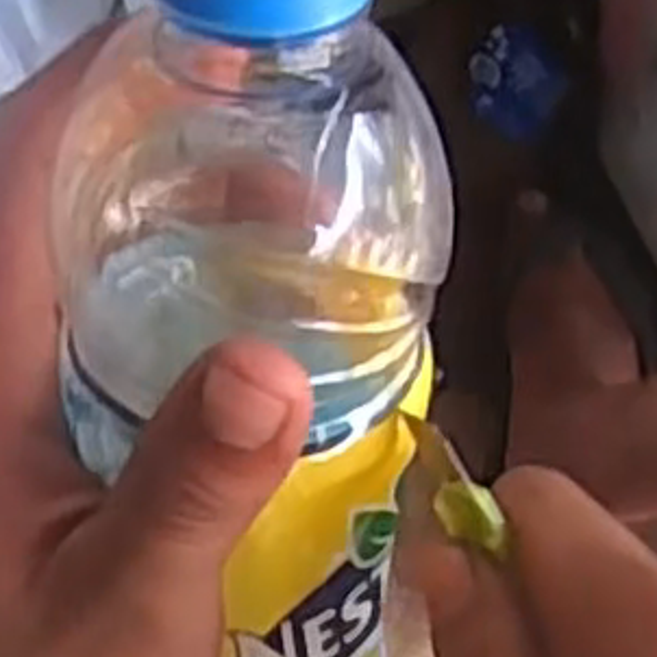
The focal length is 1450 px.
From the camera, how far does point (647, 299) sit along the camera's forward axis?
0.95 m

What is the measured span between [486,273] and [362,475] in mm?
735

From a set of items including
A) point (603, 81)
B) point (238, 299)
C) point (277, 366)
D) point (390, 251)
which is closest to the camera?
point (277, 366)

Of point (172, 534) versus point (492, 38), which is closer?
point (172, 534)

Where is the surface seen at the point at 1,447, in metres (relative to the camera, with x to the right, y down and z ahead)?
(-0.054, 0.020, 0.243)

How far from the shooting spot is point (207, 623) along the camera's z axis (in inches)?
9.58

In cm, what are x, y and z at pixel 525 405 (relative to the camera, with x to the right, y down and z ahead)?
(12.7, 5.0, 92.9)

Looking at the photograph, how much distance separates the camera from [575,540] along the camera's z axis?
23.5 cm

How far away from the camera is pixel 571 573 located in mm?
231

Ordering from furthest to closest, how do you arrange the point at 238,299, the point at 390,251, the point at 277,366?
the point at 238,299
the point at 390,251
the point at 277,366

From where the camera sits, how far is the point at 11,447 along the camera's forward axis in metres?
0.24

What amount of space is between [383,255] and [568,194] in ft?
2.53

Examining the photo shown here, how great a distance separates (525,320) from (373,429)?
0.72 m

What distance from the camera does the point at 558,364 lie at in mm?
927

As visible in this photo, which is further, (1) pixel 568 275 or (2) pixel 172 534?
(1) pixel 568 275

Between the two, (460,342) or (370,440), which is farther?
(460,342)

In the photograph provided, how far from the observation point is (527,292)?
3.144 feet

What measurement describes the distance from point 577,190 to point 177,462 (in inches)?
31.27

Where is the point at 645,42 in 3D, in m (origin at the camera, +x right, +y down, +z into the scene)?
(0.186, -0.168, 0.853)

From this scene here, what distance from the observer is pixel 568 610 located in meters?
0.23

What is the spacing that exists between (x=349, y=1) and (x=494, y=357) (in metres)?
0.75

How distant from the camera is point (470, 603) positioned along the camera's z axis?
9.44 inches

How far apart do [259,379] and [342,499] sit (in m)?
0.05
